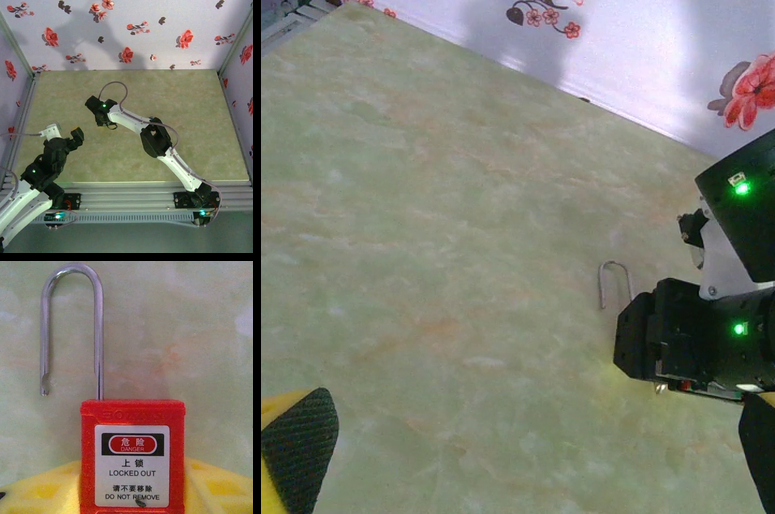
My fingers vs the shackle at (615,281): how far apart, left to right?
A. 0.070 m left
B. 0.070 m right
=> B.
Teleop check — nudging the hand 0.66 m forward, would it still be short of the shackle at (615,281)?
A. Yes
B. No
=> B.
